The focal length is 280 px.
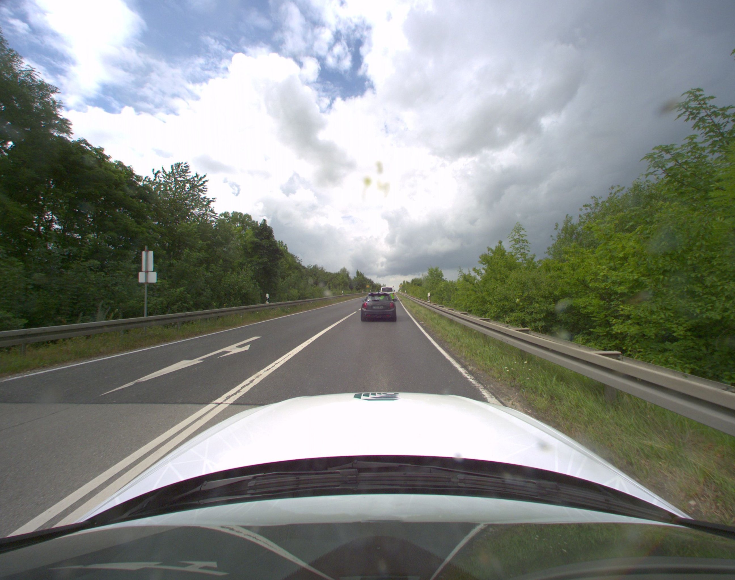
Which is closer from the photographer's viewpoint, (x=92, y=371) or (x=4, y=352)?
(x=92, y=371)

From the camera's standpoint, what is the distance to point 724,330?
3.19 m

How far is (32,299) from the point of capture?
7.54m

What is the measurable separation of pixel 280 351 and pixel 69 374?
3.78 meters

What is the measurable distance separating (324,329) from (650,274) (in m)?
9.13

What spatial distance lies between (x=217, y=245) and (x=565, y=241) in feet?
84.5

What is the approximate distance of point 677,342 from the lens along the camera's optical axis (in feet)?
12.9

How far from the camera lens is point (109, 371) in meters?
5.32

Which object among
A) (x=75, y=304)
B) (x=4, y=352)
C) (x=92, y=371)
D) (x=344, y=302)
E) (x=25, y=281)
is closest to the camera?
(x=92, y=371)

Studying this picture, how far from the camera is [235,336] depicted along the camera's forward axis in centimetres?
934

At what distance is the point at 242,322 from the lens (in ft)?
40.9

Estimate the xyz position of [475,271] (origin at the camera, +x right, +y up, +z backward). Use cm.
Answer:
(456, 73, -1222)

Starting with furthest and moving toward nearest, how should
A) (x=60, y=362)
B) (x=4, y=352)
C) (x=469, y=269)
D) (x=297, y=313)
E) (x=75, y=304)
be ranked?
(x=297, y=313) > (x=469, y=269) > (x=75, y=304) > (x=4, y=352) > (x=60, y=362)

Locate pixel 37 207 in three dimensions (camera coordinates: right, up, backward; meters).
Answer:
(-13.10, 3.11, -10.74)

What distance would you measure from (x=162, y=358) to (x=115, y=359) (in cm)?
103

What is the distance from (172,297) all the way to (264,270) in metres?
8.80

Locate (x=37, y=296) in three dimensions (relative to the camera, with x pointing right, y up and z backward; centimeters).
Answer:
(-981, -25, -805)

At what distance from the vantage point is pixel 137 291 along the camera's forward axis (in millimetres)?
10350

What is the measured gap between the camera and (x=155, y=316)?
9934 millimetres

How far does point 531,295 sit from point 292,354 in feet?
23.3

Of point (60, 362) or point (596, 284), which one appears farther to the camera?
point (60, 362)

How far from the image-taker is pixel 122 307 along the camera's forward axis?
9.66 m
